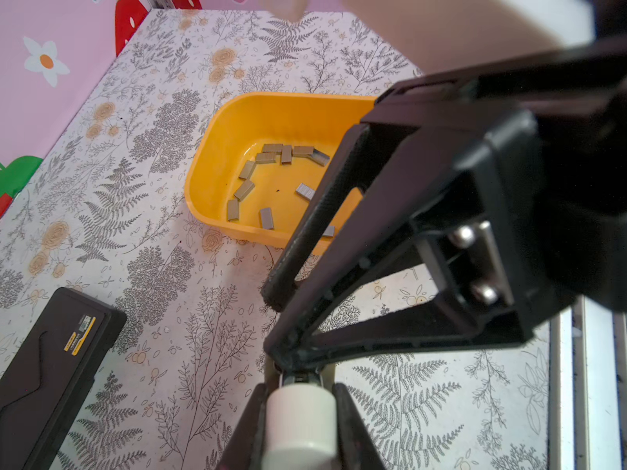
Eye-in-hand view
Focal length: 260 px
[request] For this image, is the camera closer to the yellow tray at [221, 142] or not, when compared with the small whitish stapler at [301, 423]?
1: No
2: Yes
[reply] 1: No
[request] How far is the surface at [227, 317] from where the picture was taken?
1: 0.281 m
2: 0.465 m
[reply] 1: 0.281 m
[request] Find the distance between the staples at [272, 157] and the yellow tray at [221, 142].
1: 0.065 m
2: 0.039 m
[reply] 1: 0.065 m
[request] How far back from the lens is the staples at [272, 157]?
1: 0.607 m
2: 0.349 m
[reply] 2: 0.349 m
[request] Camera distance of the surface at [126, 270]?
1: 0.213 m
2: 0.319 m
[reply] 2: 0.319 m
